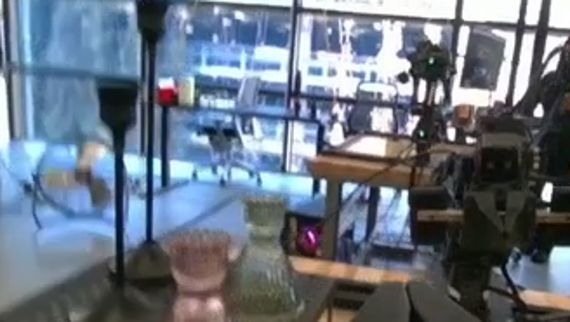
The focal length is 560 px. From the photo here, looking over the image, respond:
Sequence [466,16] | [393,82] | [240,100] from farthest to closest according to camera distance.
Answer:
[240,100] → [393,82] → [466,16]

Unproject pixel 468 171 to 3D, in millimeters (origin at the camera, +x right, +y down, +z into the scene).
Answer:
(211, 12, 628)

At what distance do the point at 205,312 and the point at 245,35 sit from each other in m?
4.582

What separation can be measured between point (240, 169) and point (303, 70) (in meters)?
0.982

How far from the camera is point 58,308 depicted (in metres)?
0.449

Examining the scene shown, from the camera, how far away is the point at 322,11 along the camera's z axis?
4591 mm

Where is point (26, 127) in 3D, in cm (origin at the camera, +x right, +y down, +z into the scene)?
(-222.6, -27.1, 527.1)

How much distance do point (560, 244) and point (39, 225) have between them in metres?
3.844

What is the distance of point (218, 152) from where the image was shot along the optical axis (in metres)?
4.914

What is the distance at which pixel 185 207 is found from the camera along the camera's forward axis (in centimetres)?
432.2

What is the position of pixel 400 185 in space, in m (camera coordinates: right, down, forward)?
(0.426, 0.089, 2.025)

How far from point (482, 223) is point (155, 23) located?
1.213ft

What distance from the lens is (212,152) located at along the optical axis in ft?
16.159

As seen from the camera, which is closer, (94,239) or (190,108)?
(94,239)

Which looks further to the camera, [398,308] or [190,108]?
[190,108]

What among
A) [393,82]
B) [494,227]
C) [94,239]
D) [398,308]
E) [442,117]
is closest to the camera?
[398,308]

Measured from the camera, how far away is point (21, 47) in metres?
5.257

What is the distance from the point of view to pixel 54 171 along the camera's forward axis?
4.027m

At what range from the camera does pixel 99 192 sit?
13.289 feet

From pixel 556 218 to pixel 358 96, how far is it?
401.6cm

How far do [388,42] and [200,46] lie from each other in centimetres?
155.9

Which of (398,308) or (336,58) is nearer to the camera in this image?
(398,308)

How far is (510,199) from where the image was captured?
0.578 m
